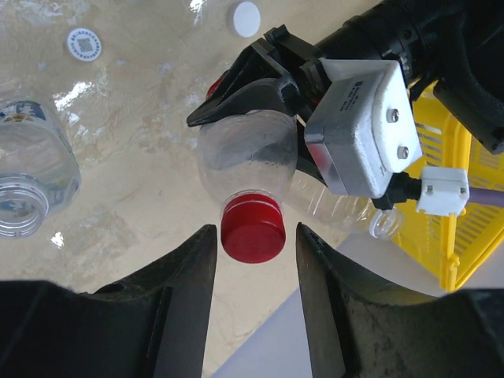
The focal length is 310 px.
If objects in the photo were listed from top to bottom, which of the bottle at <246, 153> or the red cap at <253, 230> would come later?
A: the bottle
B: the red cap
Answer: B
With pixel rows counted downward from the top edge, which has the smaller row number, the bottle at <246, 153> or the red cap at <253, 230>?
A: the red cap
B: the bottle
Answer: B
